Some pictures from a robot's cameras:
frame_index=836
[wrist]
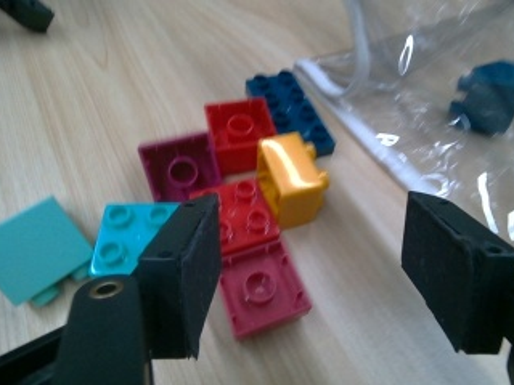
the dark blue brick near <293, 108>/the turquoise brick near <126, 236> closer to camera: The turquoise brick.
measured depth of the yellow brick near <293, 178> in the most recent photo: 147 mm.
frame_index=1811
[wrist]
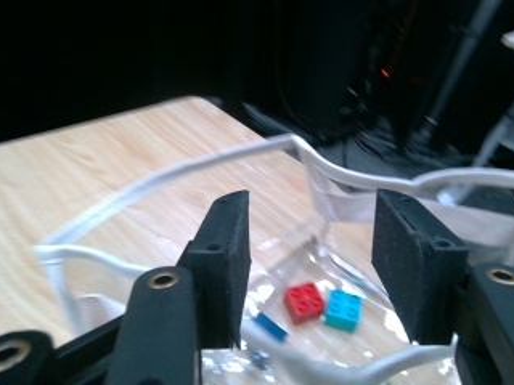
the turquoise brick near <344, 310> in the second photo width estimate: 33 mm.
